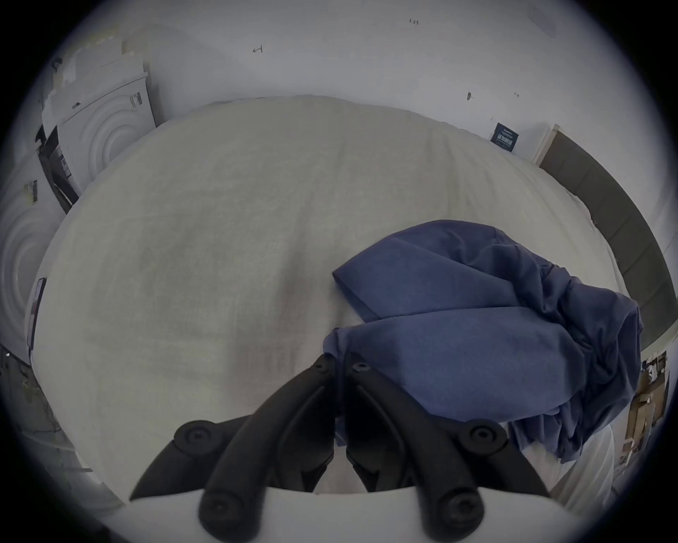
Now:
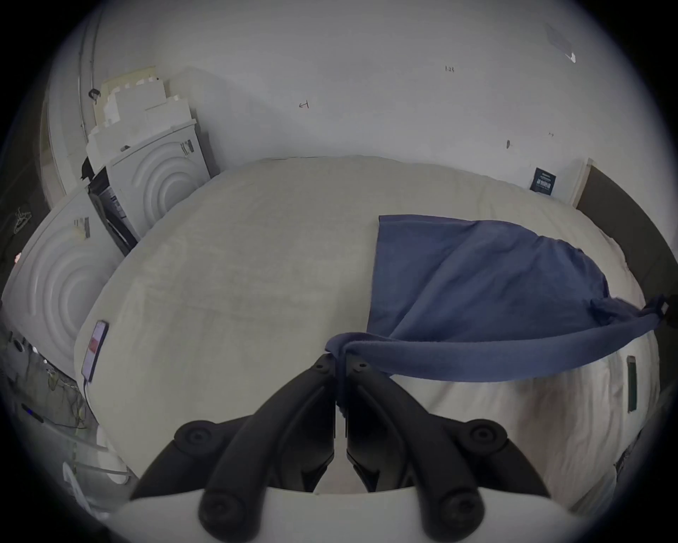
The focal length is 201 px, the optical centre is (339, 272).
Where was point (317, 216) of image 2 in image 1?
[251, 129]
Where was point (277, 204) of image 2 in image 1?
[214, 128]
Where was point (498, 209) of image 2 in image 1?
[452, 140]
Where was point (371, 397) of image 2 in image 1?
on the gripper
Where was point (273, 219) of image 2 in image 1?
[206, 138]
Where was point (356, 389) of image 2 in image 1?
on the gripper
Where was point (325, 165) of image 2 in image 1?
[271, 101]
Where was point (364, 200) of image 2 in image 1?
[304, 118]
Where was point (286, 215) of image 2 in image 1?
[219, 133]
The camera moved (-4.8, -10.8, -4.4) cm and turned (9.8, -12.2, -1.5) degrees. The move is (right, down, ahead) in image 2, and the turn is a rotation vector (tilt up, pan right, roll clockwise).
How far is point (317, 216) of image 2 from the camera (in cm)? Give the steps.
Same point in image 1: (251, 129)
Lens distortion: too large to triangulate
Estimated depth ~ 43.2 cm
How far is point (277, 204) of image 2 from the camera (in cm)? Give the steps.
Same point in image 1: (214, 128)
Lens distortion: too large to triangulate
Estimated depth ~ 49.1 cm
